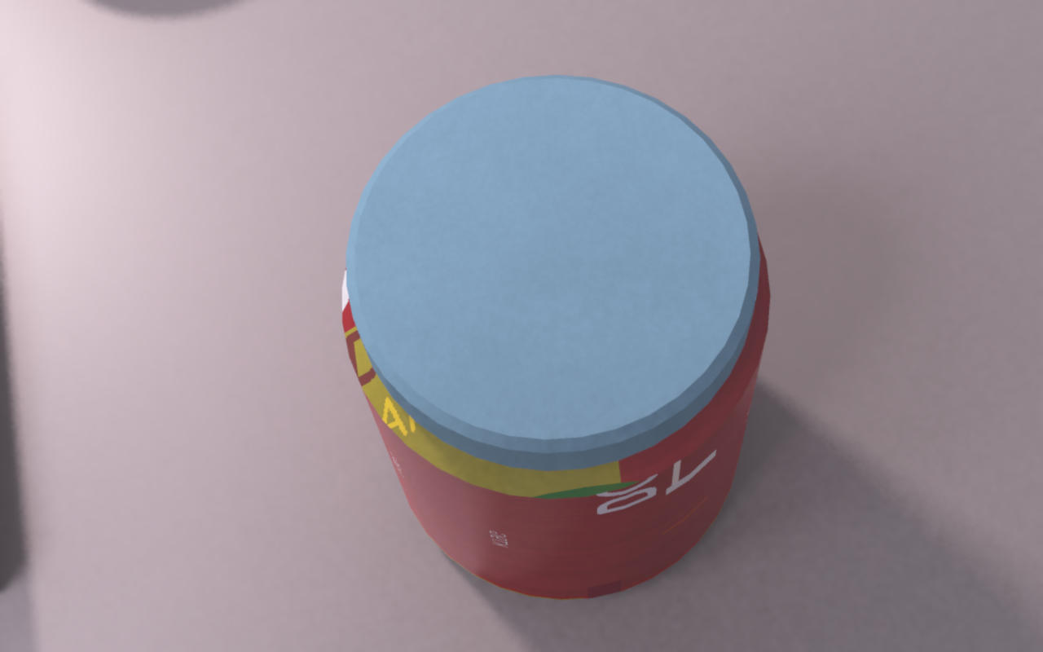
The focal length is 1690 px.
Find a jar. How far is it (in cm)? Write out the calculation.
Location: (558, 330)
Endpoints: (371, 411), (763, 254)
Span in the image = sqrt((763 - 371)^2 + (411 - 254)^2) = 422 px
Actual span ≈ 8.3 cm
Distance = focal length * actual span / span in the image = 1690 * 8.3 / 422 = 33.2 cm
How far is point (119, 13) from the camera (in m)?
0.481
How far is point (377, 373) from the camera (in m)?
0.326
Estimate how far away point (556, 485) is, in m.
0.324
